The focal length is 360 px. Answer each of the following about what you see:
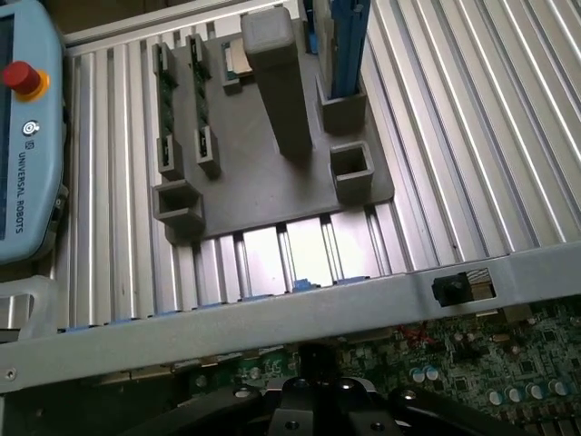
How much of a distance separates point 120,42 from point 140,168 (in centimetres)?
17.4

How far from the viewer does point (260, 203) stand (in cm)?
31.7

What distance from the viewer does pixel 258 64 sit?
20.5 cm

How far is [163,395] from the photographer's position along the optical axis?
0.244 m

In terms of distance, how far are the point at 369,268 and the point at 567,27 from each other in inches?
12.01

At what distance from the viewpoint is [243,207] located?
0.318 m

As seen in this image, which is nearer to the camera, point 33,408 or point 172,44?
point 33,408

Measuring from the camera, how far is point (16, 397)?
137 millimetres

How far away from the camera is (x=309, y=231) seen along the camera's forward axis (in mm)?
310

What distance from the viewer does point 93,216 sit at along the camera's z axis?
34.1 cm

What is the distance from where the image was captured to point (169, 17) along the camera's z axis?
16.30 inches

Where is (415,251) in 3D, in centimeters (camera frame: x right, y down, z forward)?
(10.3, 2.4, 29.4)

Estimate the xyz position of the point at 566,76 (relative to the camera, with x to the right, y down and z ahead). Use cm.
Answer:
(25.4, -13.3, 32.5)

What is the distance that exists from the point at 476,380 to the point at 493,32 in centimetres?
32.4

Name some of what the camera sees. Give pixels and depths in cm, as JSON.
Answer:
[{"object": "motherboard", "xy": [471, 372], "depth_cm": 24.3}, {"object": "teach pendant", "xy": [28, 136], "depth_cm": 32.9}, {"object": "grey case wall", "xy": [271, 313], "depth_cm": 12.6}]

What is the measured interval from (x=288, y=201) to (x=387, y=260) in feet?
0.321

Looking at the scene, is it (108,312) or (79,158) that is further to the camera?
(79,158)

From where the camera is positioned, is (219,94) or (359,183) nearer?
(359,183)
